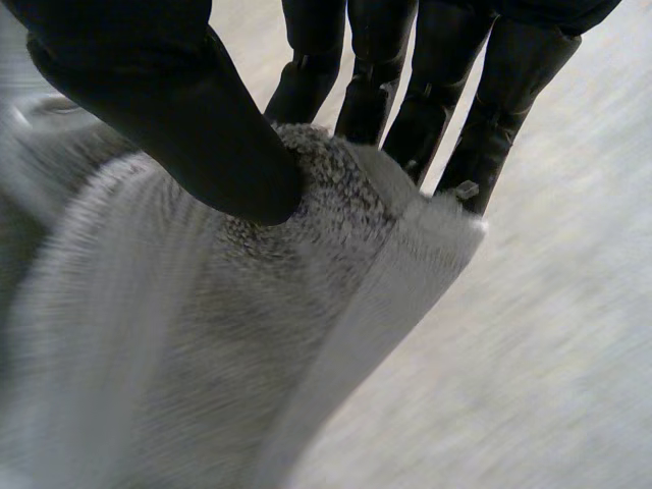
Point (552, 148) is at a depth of 0.581 m.
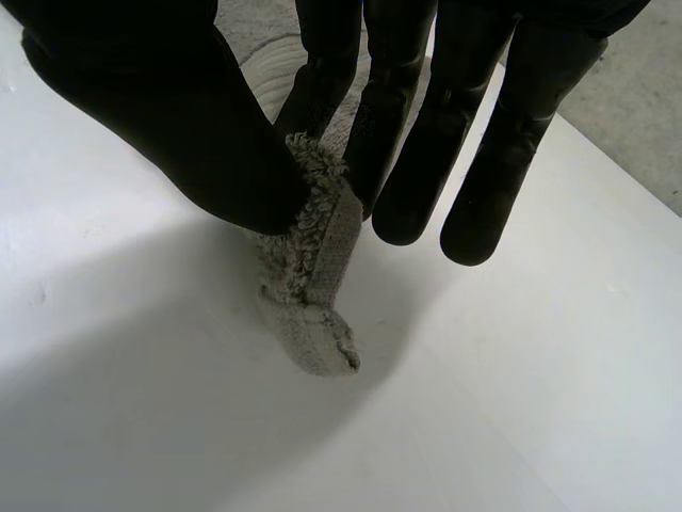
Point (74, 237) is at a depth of 0.128 m.
